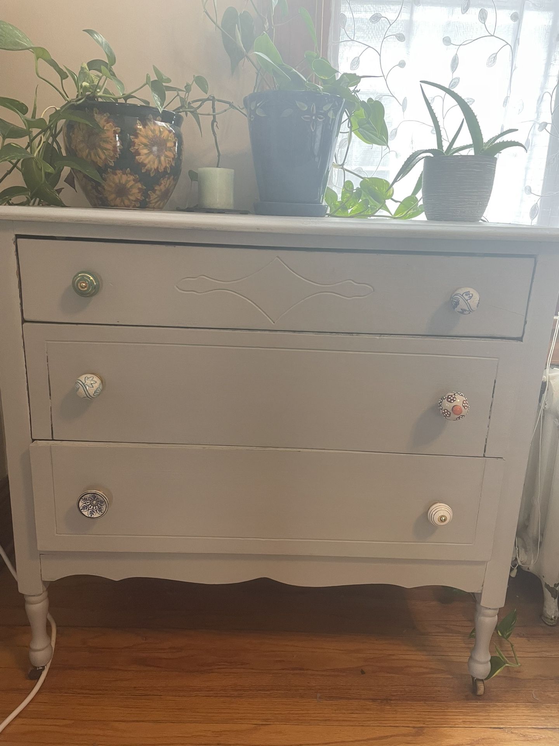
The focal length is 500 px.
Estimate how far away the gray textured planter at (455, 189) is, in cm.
88.5
